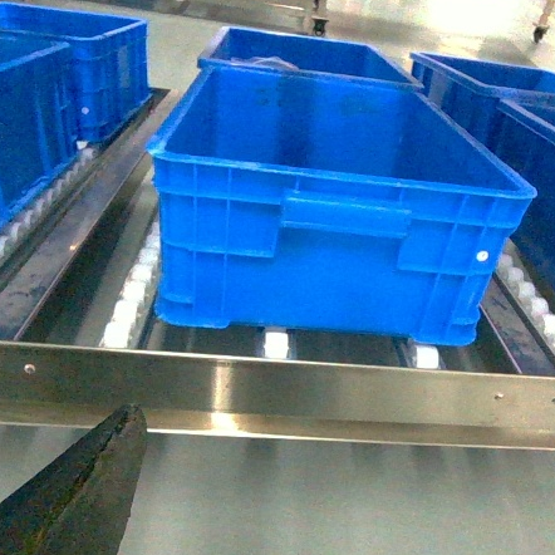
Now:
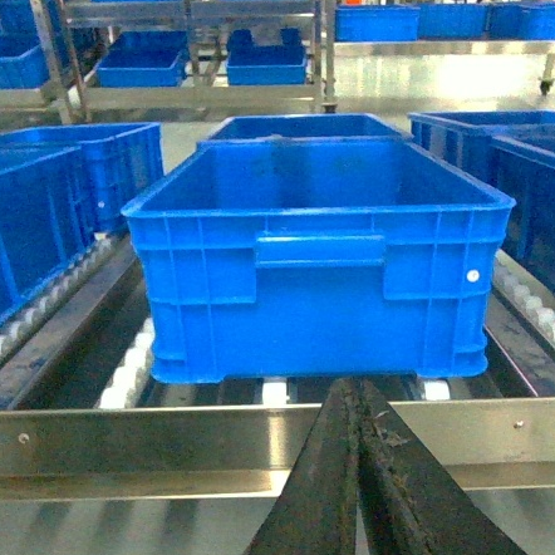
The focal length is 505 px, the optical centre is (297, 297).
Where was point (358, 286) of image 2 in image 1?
[374, 254]
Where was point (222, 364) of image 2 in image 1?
[229, 312]
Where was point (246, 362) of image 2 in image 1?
[252, 312]
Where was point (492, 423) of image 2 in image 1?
[477, 393]
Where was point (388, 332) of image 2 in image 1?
[393, 298]
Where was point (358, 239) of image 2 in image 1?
[385, 211]
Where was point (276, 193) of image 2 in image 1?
[276, 129]
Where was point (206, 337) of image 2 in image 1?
[218, 285]
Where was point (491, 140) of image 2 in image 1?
[499, 103]
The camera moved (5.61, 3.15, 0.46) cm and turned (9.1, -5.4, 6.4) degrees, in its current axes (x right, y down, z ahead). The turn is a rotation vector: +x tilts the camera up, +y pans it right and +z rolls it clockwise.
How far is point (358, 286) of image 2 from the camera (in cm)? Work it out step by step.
Match in image 1: (374, 254)
Lens distortion: small
With the camera's turn undone = (374, 254) rotated by (-9.1, 5.4, -6.4) degrees = (422, 323)
Shift in x = 422 - 358 = 64 px
Pixels from centre = 422 - 297 = 125 px
Depth = (focal length × move right - pixels from centre × move ahead) / shift = (505 × 5.61 - 125 × 0.46) / 64 = (2833.05 - 57.5) / 64 = 2775.55 / 64 = 43.4 cm
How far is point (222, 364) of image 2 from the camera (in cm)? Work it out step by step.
Match in image 1: (229, 312)
Lens distortion: small
With the camera's turn undone = (229, 312) rotated by (-9.1, 5.4, -6.4) degrees = (283, 398)
Shift in x = 283 - 222 = 61 px
Pixels from centre = 283 - 297 = -14 px
Depth = (focal length × move right - pixels from centre × move ahead) / shift = (505 × 5.61 - (-14) × 0.46) / 61 = (2833.05 - (-6.44)) / 61 = 2839.49 / 61 = 46.5 cm
